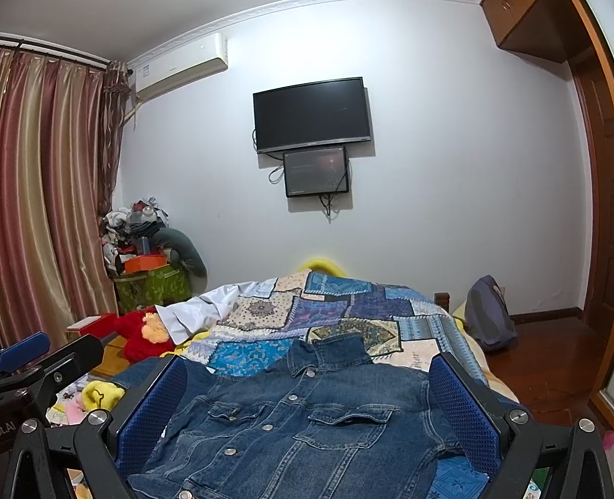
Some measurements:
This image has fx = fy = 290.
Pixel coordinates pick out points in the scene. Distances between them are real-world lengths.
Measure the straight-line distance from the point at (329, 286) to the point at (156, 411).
I'd say 1.060 m.

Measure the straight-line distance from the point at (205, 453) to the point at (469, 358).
I'd say 0.566 m.

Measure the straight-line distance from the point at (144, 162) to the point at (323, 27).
I'd say 1.770 m.

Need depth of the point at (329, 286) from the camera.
It's about 1.123 m away.

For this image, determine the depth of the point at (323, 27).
The depth is 1.617 m.

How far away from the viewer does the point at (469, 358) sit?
The camera is 0.544 m from the point at (469, 358).

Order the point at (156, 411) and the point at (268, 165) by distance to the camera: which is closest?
Pretty sure it's the point at (156, 411).

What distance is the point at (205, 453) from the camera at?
The depth is 0.318 m.

